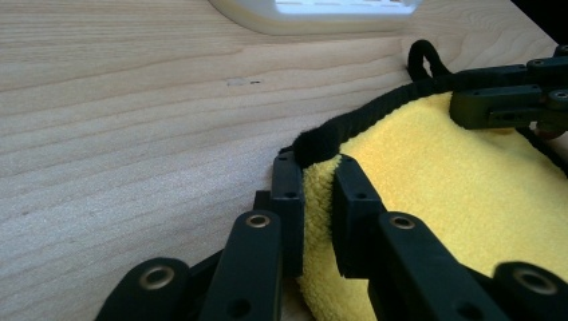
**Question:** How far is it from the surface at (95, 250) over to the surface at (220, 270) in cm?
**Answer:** 4.9

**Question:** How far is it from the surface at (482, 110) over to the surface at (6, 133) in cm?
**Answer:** 20.9

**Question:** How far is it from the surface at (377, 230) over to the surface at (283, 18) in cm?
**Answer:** 12.6

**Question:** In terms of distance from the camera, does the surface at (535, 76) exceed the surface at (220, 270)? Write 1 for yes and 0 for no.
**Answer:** 1

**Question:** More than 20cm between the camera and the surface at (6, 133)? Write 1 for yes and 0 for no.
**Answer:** 0

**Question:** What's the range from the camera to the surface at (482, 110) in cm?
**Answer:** 16.0

